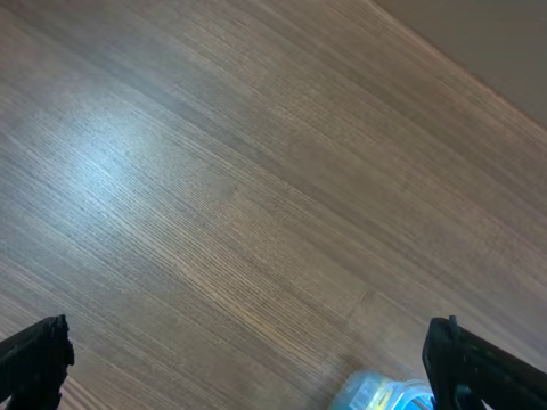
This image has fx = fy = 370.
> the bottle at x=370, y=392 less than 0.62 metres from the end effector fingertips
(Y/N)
Y
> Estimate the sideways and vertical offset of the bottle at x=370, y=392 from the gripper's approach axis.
right by 0.114 metres / down by 0.238 metres
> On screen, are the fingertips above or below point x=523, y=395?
above
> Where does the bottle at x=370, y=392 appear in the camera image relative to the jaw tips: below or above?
below
